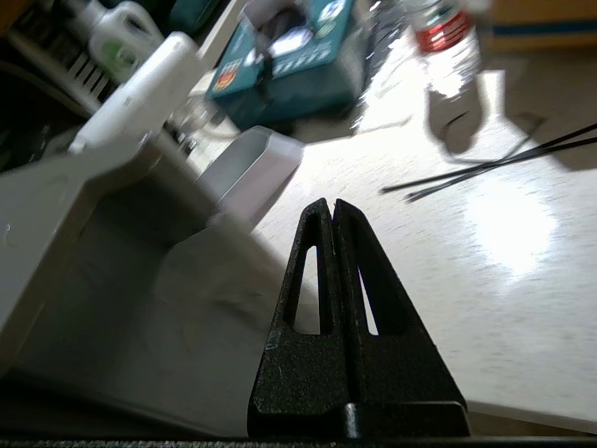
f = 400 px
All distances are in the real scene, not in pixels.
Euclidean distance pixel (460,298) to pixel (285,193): 28.2 centimeters
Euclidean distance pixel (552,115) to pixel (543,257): 16.6 centimeters
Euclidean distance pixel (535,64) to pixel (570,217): 21.1 centimeters
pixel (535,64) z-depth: 45.7 centimeters
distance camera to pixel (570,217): 34.8 centimeters
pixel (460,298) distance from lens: 35.5 centimeters
